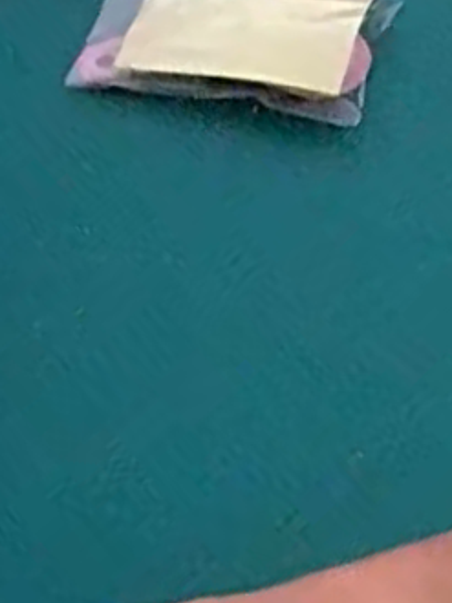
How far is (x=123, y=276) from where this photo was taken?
1.594ft

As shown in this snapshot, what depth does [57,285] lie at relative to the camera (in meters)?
0.498

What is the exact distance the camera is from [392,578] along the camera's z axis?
266 mm

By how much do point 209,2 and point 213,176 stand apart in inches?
2.78

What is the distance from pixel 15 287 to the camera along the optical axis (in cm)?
50.6

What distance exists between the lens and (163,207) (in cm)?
47.0

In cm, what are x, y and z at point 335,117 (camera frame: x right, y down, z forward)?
(4.2, -7.0, 42.4)

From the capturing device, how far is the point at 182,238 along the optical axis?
47.1 cm

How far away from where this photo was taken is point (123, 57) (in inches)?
17.64

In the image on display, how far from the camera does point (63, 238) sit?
1.626 feet

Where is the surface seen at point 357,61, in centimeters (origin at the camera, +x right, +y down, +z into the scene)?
(5.0, -9.2, 42.6)

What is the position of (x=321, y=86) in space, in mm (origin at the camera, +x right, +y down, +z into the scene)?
(36, -81, 423)

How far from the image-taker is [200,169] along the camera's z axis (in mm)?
455
